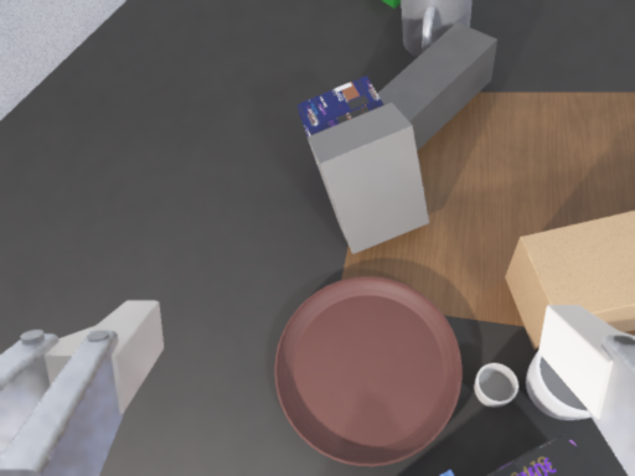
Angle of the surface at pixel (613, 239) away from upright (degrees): 90
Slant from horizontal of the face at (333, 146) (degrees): 16
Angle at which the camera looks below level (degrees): 59
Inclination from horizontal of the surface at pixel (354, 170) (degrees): 74
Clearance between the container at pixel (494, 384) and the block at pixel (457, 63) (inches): 9.5
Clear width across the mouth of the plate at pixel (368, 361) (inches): 6.3
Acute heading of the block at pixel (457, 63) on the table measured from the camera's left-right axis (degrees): 43
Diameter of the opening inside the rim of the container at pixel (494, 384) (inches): 1.1
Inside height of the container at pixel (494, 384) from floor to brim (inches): 0.8
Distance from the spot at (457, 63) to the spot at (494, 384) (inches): 12.8
